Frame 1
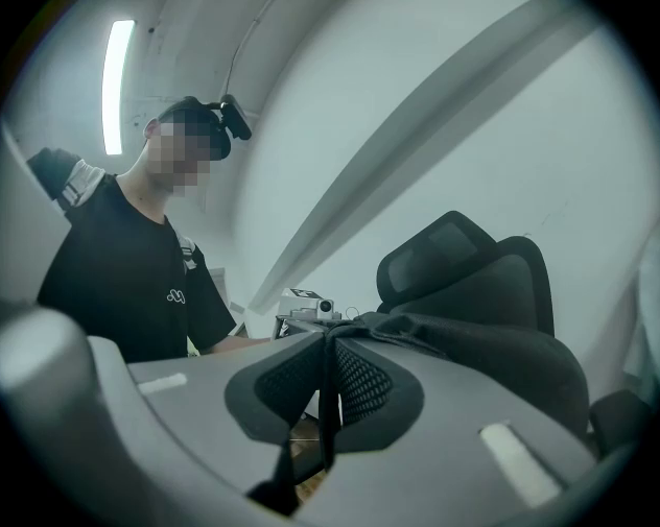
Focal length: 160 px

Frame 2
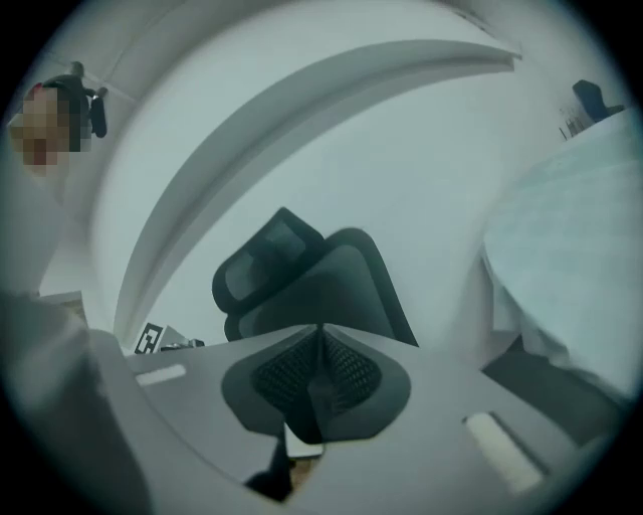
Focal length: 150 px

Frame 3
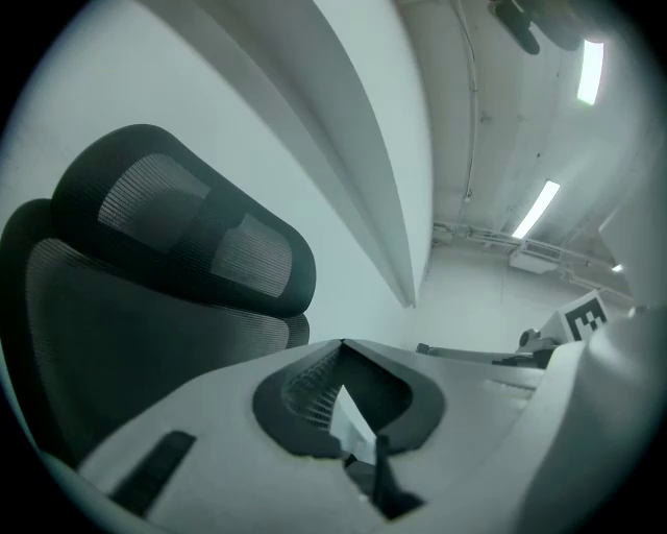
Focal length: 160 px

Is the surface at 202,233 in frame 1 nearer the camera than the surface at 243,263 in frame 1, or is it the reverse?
The surface at 243,263 in frame 1.

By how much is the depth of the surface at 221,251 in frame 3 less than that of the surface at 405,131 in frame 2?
22.8 cm.

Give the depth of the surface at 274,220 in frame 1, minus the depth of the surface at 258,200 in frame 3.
76.9 cm.

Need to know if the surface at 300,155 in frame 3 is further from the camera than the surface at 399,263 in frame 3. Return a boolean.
False

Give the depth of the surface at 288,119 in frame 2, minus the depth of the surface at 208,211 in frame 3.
30.8 cm.

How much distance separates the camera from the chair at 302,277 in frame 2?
41.8 cm.

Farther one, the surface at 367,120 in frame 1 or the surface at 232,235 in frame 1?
The surface at 232,235 in frame 1.

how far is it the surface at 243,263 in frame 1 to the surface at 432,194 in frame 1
212.9 cm.

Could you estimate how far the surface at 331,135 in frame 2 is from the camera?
47.1 cm.

